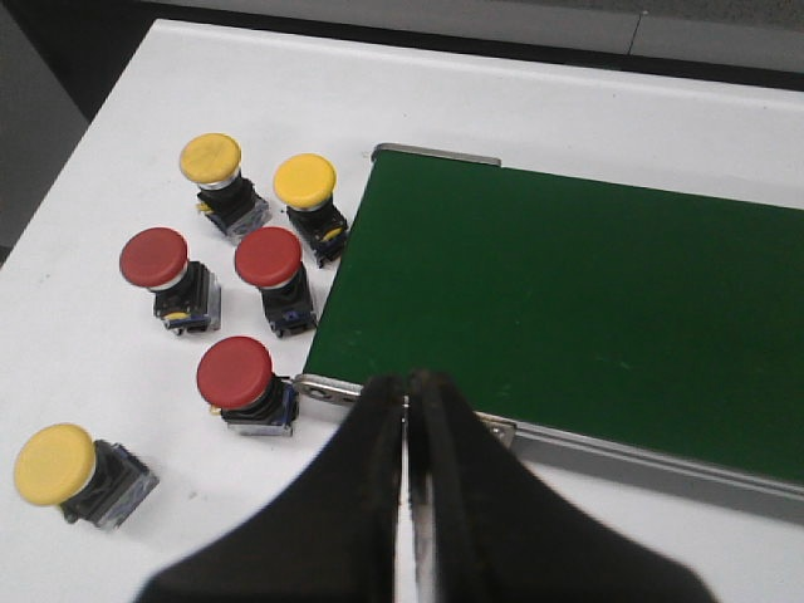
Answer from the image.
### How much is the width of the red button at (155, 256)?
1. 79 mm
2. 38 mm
2. 38 mm

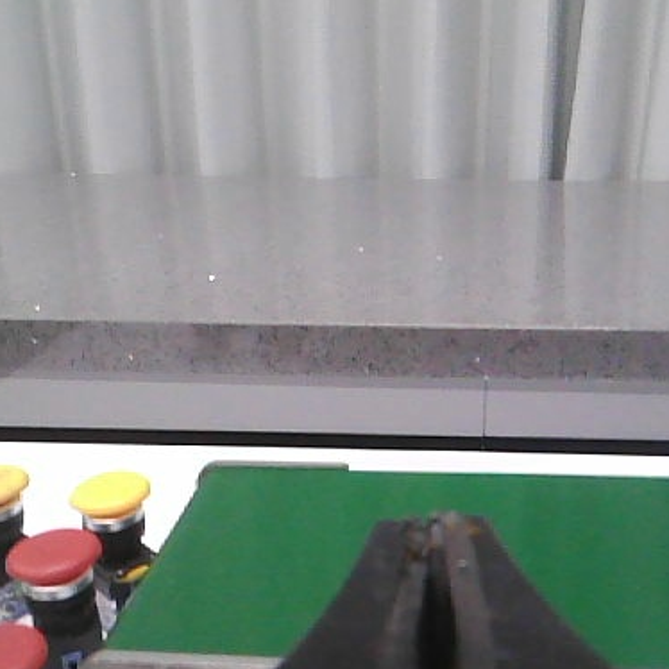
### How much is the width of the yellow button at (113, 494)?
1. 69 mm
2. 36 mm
2. 36 mm

